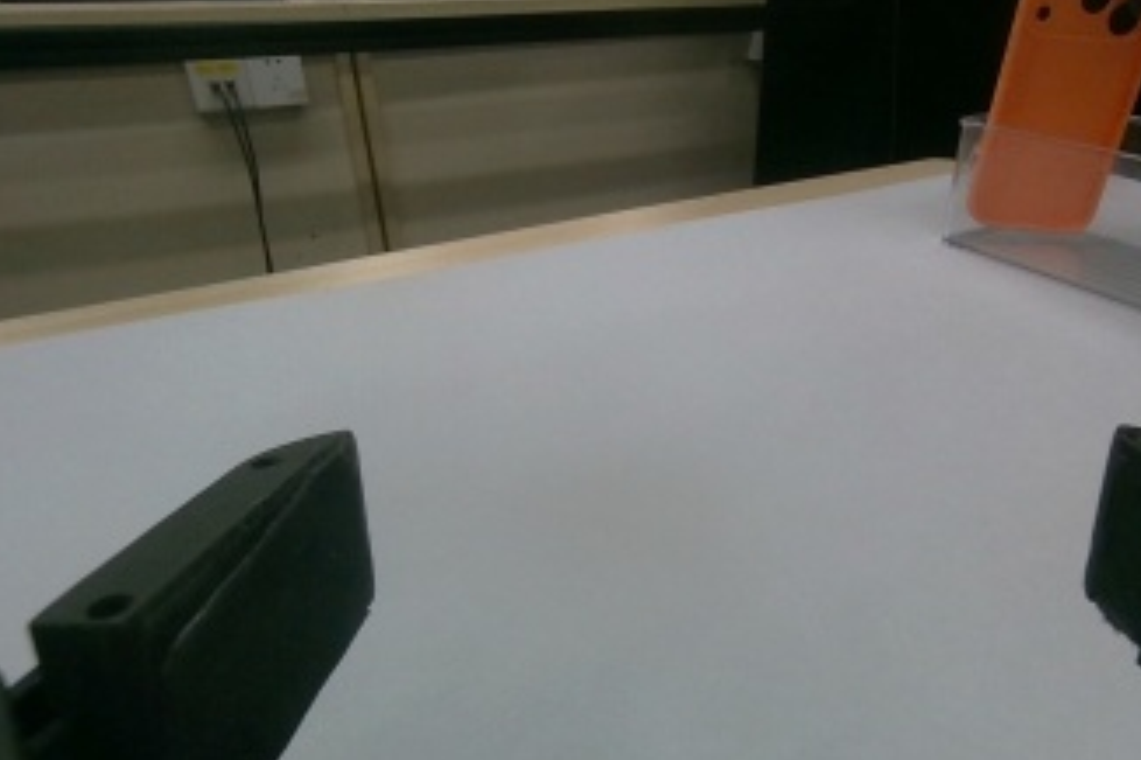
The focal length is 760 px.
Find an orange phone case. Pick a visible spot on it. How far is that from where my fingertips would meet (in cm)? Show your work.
Where the fingertips would meet: pixel (717, 460), depth: about 11.4 cm
Orange phone case: pixel (1079, 47), depth: about 42.5 cm
Ahead = object depth - fingertip depth = 42.5 - 11.4 = 31.1 cm
Right of the fingertips: about 23.2 cm
Down from the fingertips: about -21.3 cm
Straight-line distance = sqrt(ahead^2 + right^2 + down^2) = sqrt(31.1^2 + 23.2^2 + (-21.3)^2) = 44.3 cm
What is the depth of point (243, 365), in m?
0.33
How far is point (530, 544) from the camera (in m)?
0.23
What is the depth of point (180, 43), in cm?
114.0
